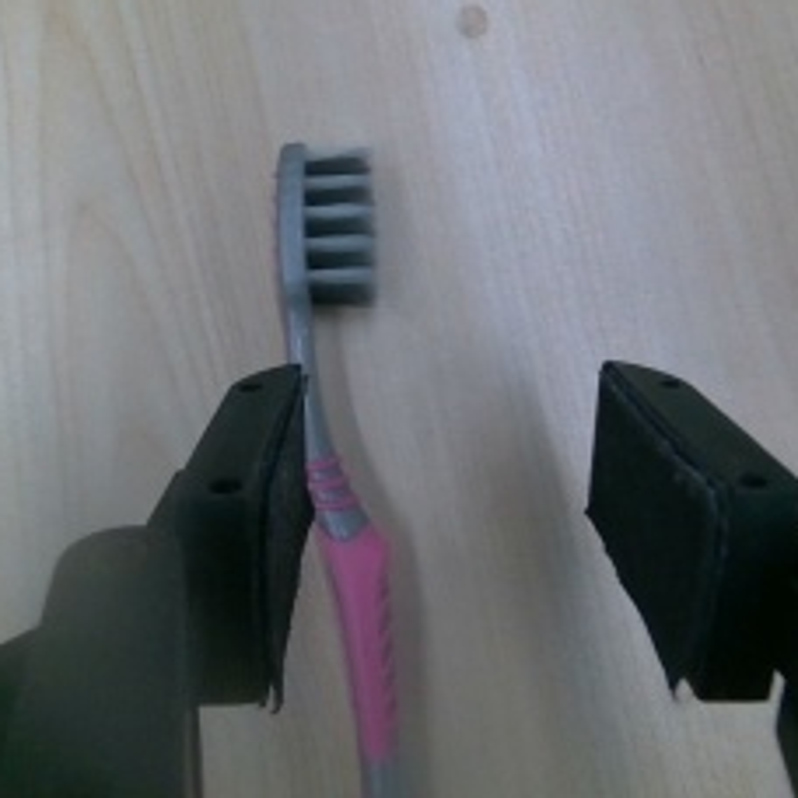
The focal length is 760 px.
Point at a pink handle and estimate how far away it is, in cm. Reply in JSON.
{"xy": [355, 558], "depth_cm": 13.0}
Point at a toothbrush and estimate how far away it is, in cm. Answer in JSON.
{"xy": [327, 201], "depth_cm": 13.7}
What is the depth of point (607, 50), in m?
0.143
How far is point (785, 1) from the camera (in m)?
0.142
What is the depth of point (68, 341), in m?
0.143
